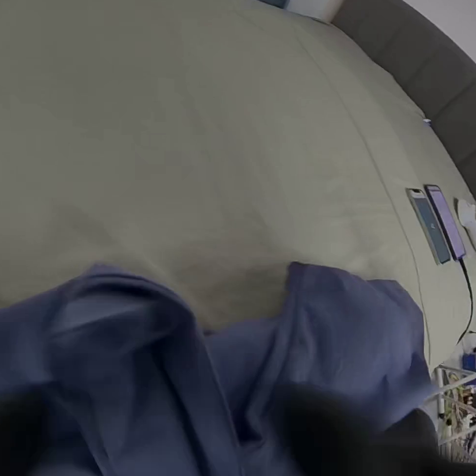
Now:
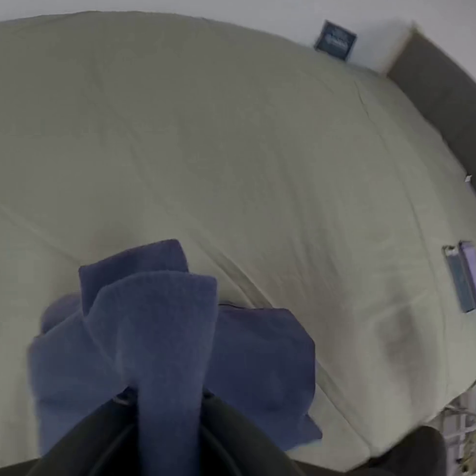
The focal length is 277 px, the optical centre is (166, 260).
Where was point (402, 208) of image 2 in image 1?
[353, 148]
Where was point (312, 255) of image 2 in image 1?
[225, 195]
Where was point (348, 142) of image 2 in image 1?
[281, 75]
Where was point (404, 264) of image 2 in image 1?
[362, 211]
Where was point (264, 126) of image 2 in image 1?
[167, 53]
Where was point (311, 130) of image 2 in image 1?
[232, 59]
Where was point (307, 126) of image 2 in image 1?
[226, 55]
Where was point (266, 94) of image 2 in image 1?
[178, 26]
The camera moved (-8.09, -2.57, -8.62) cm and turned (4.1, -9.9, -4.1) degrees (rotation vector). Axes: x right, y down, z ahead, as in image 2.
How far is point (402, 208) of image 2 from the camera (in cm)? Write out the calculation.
In image 1: (353, 148)
Lens distortion: too large to triangulate
Estimated depth: about 34.8 cm
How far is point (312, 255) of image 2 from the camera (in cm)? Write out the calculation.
In image 1: (225, 195)
Lens distortion: too large to triangulate
Estimated depth: about 28.9 cm
